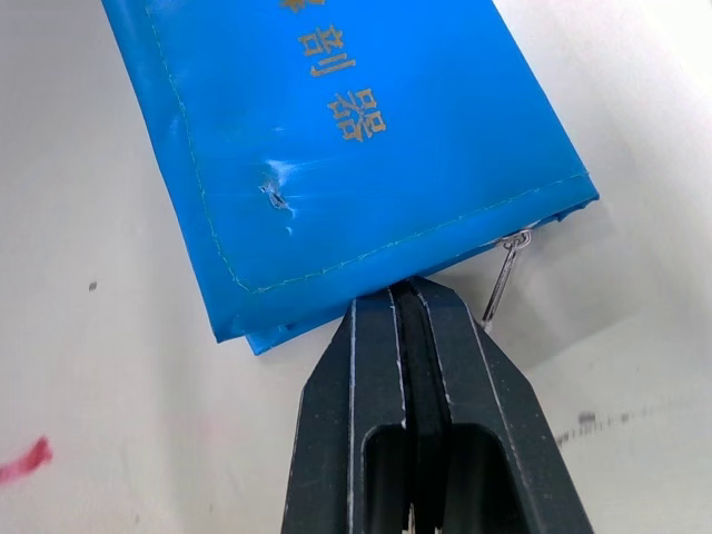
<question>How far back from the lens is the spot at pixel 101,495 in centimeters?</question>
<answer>9.8 centimeters</answer>
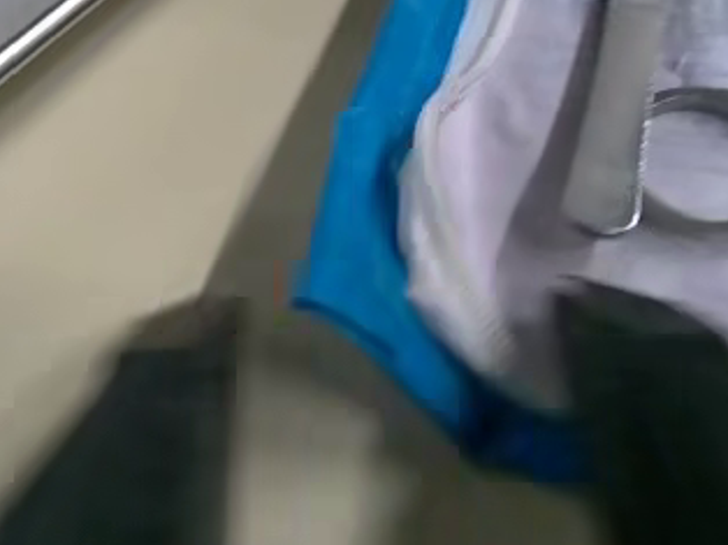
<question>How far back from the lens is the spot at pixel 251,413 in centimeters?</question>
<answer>10.5 centimeters</answer>
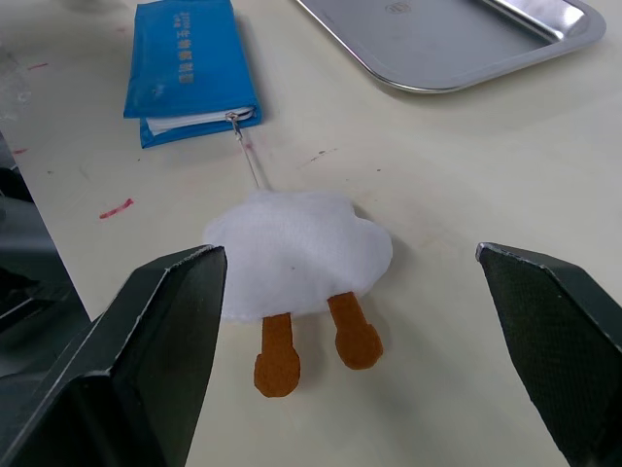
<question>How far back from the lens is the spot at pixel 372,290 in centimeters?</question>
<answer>18.7 centimeters</answer>
